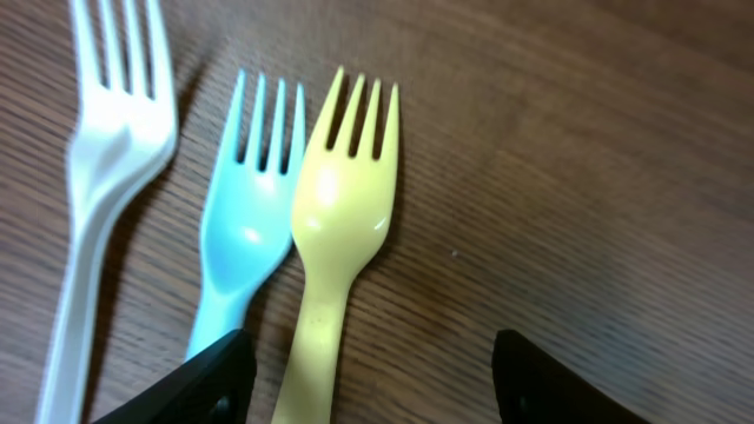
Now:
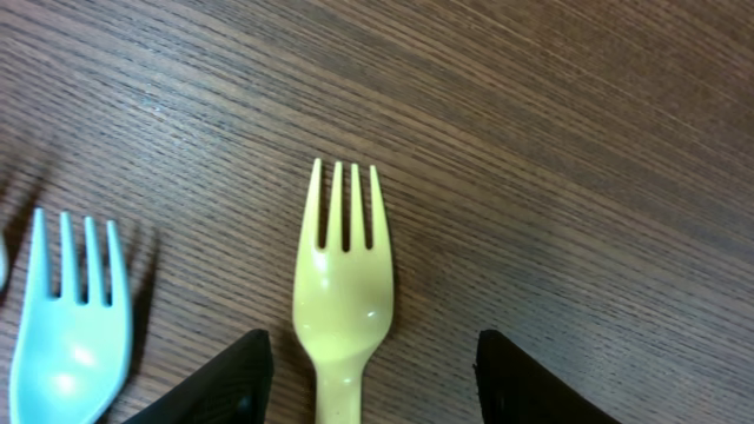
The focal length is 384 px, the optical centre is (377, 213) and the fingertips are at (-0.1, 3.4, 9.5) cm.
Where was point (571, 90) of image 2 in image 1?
out of view
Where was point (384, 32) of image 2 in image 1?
out of view
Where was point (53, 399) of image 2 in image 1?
[246, 245]
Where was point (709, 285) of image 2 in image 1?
out of view
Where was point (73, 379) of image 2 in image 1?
[258, 235]
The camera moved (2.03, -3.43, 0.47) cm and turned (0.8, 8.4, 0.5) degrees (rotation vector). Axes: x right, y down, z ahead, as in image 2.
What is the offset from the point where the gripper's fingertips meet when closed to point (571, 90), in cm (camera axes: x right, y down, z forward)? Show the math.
Match in image 1: out of view, so can't triangulate
Depth by eye ~ 12.1 cm
Right of the camera = (x - centre x) * depth / focal length = (571 - 377) * 12.1 / 384 = 6.1 cm
Down from the camera = (y - centre y) * depth / focal length = (90 - 213) * 12.1 / 384 = -3.9 cm
Offset = (right, down, depth) - fingertips = (6.1, -3.9, 12.1) - (-0.1, 3.4, 9.5) = (6.2, -7.3, 2.6) cm
Between the fingers? no
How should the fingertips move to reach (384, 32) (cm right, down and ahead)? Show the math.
Match in image 1: out of view, so can't triangulate
Depth by eye ~ 11.0 cm
Right of the camera = (x - centre x) * depth / focal length = (384 - 377) * 11.0 / 384 = 0.2 cm
Down from the camera = (y - centre y) * depth / focal length = (32 - 213) * 11.0 / 384 = -5.2 cm
Offset = (right, down, depth) - fingertips = (0.2, -5.2, 11.0) - (-0.1, 3.4, 9.5) = (0.3, -8.6, 1.5) cm
Between the fingers? no
